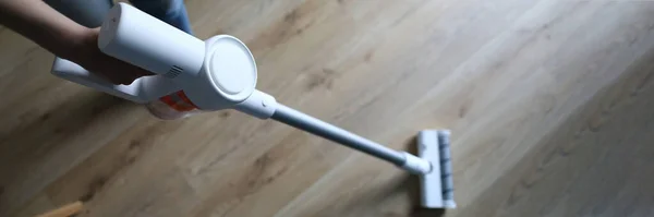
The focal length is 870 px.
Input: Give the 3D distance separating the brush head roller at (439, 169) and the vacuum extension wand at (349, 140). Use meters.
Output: approx 0.422 meters
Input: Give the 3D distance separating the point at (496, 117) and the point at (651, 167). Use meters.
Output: approx 0.460 meters
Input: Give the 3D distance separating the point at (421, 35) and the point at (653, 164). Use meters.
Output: approx 0.758 meters
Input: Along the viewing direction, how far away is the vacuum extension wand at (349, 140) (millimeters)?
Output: I'd estimate 2066 millimeters.
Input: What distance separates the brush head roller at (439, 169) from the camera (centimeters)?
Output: Its depth is about 238.8 centimeters.
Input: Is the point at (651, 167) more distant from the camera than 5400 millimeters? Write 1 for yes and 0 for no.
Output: 0
